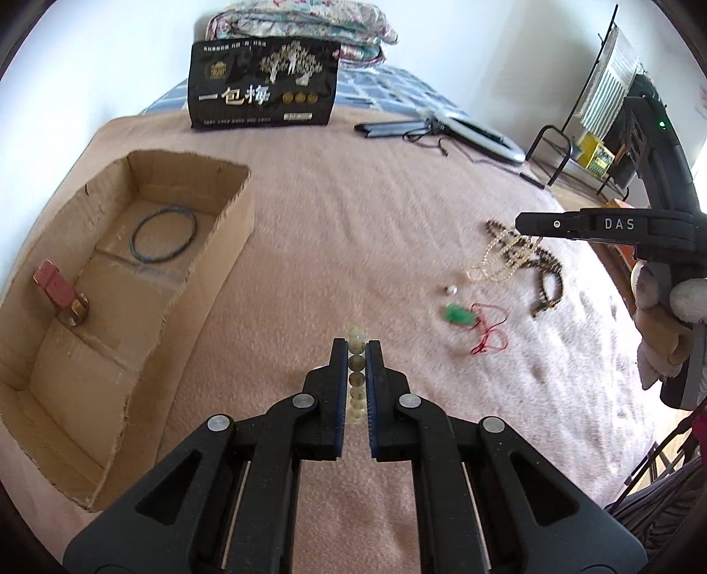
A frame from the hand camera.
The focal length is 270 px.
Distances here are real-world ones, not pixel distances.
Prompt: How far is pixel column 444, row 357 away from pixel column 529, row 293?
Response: I get 5.9in.

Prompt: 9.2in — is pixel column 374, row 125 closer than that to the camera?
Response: no

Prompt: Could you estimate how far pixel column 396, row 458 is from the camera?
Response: Pixel column 396, row 458 sits about 2.6in away.

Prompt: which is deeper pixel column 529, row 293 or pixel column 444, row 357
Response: The more distant is pixel column 529, row 293.

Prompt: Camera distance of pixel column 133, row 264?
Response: I'd estimate 6.9in.

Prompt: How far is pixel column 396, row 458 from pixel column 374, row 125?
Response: Best guess: 18.1in.

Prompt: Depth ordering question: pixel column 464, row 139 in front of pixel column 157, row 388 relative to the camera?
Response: no

